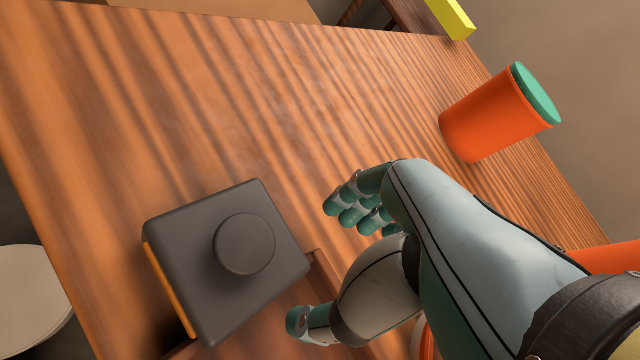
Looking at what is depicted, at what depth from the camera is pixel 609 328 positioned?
0.152 feet

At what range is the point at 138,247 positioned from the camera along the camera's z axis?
1.012ft

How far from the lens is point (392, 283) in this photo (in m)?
0.091

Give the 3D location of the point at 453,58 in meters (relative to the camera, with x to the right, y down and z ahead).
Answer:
(0.693, -0.631, 1.355)

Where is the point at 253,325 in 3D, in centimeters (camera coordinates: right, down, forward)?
(-8.5, 18.7, 33.4)

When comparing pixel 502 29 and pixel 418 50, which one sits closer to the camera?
pixel 418 50

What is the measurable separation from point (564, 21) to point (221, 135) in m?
2.098

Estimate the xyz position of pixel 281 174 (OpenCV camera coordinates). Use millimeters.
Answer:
(-68, -10, 463)

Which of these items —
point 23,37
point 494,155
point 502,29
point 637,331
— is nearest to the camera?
point 637,331

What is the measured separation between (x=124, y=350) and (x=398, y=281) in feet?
1.048

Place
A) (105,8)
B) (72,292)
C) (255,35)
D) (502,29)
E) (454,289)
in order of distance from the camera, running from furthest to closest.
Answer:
(502,29), (255,35), (105,8), (72,292), (454,289)

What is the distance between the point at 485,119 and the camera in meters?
0.786

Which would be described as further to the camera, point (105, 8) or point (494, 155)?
point (494, 155)

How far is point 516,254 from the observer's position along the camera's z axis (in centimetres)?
6.7

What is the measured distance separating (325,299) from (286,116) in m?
0.346

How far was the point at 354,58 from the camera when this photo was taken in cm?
78.3

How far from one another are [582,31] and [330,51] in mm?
1718

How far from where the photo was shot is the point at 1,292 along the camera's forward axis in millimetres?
630

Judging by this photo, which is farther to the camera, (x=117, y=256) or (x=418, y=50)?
(x=418, y=50)

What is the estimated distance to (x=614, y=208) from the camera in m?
1.638

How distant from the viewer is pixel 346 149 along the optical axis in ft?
1.929

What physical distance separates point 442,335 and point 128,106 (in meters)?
0.450

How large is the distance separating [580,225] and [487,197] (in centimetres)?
91.9
